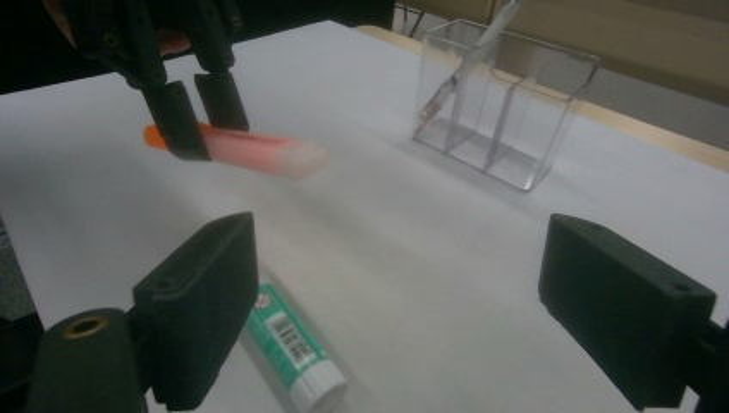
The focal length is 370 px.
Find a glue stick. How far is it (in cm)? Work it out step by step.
Pixel: (310, 374)
Edge pixels: (268, 361), (308, 331)
Apparent size = √((308 − 268)² + (361 − 331)²) = 50 px
True size ≈ 2.4 cm
Depth = focal length × true size ÷ apparent size = 370 × 2.4 ÷ 50 = 17.8 cm
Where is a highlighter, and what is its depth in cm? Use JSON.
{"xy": [277, 155], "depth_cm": 17.7}
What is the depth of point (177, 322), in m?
0.062
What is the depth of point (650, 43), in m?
1.325
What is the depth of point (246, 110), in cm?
40.1
